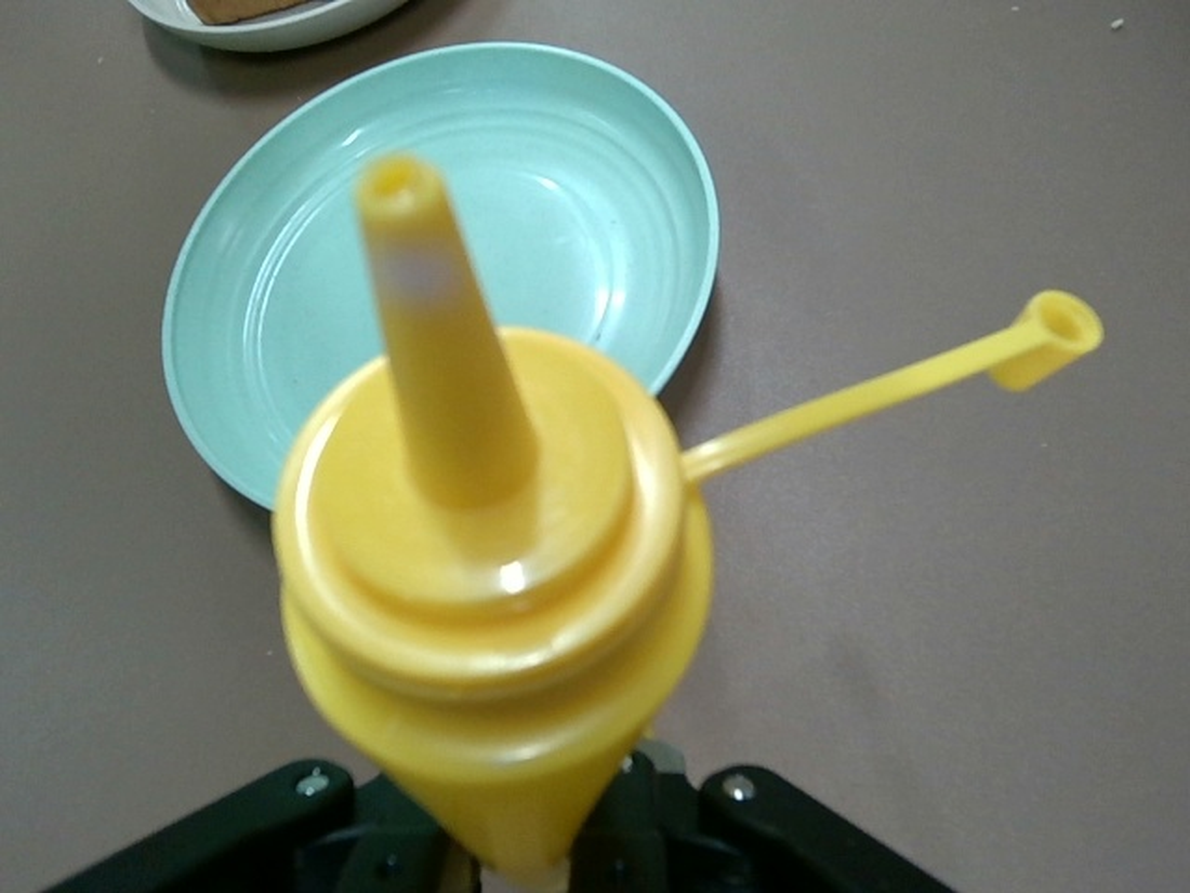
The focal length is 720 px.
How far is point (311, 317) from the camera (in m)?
0.269
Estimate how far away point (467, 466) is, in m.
0.062
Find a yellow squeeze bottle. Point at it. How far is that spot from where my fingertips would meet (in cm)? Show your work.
Where the fingertips would meet: at (552, 711), depth ≈ 16.4 cm
Yellow squeeze bottle: at (493, 531), depth ≈ 6.4 cm
Forward = object depth − fingertip depth = 6.4 − 16.4 = -10.0 cm
Right of the fingertips ≈ 0.1 cm
Down from the fingertips ≈ -5.3 cm
Straight-line distance = √(forward² + right² + down²) = √((-10.0)² + 0.1² + (-5.3)²) = 11.3 cm
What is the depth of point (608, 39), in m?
0.309
